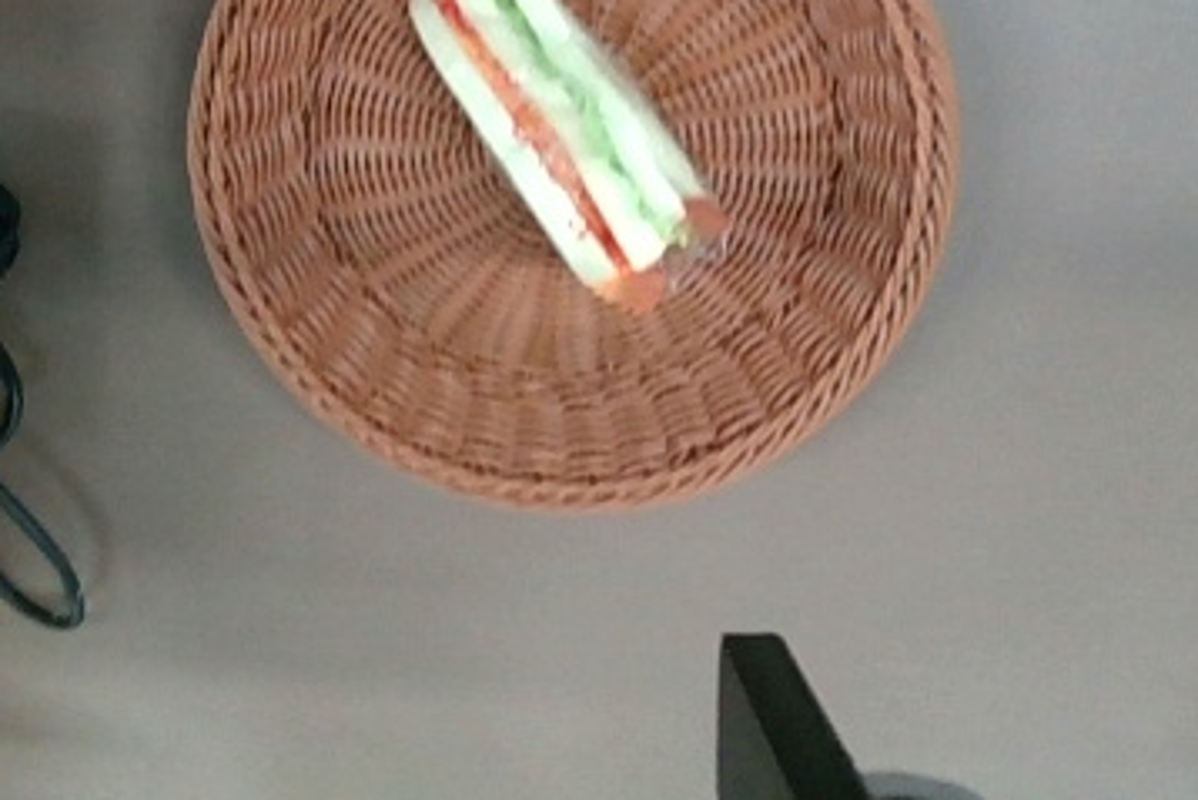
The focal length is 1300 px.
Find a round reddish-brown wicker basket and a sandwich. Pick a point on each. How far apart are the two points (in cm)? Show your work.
Round reddish-brown wicker basket: pixel (309, 272), depth ≈ 54.6 cm
Sandwich: pixel (557, 112), depth ≈ 45.1 cm
Offset in the image plane ≈ 11.7 cm
Depth offset = 54.6 − 45.1 = 9.5 cm
Straight-line distance = √(offset in the image plane² + depth offset²) = √(11.7² + 9.5²) = 15.1 cm
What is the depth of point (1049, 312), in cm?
56.0
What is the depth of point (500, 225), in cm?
54.8
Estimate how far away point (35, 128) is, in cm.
56.3
